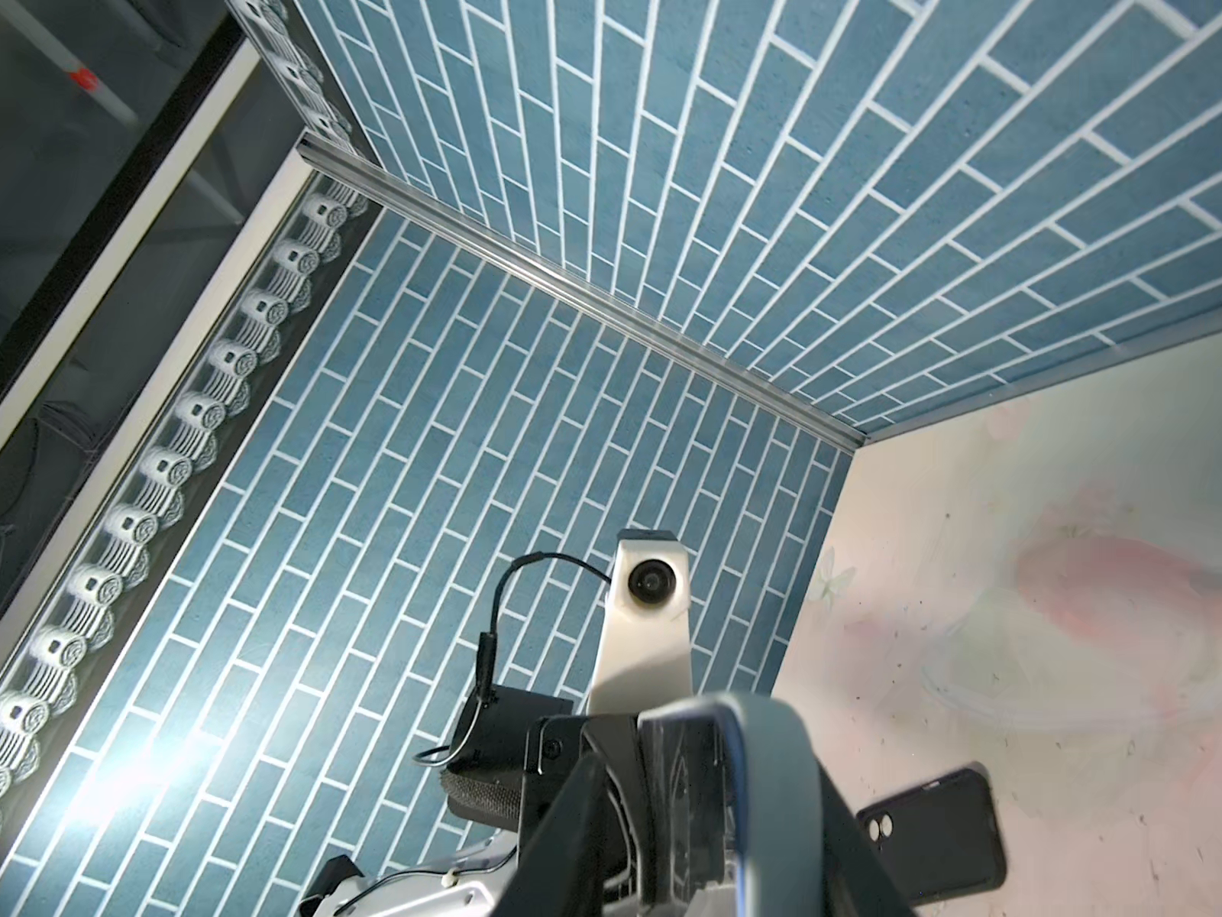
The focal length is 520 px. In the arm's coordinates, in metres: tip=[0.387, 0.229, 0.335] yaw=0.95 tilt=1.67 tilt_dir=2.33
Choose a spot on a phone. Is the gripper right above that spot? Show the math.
Phone: pixel (932, 832)
Where the gripper would land: right of the picture
Error right in the picture: about -0.159 m
Error up in the picture: about 0.258 m
Picture right, in the arm's axes = (cos(yaw), sin(yaw)) = (cos(0.95), sin(0.95)) = (0.582, 0.813)
Picture up, in the arm's axes = (-sin(yaw), cos(yaw)) = (-0.813, 0.582)
Move = error right * picture right + error up * picture up = -0.159 * (0.582, 0.813) + 0.258 * (-0.813, 0.582) = (-0.302, 0.021) m
New position = tip + move = (0.387, 0.229) + (-0.302, 0.021) = (0.085, 0.250) m
Length of the move = sqrt((-0.302)^2 + 0.021^2) = 0.303 m
Lined up (within 0.02 m)? 0.303 >= 0.02, so no
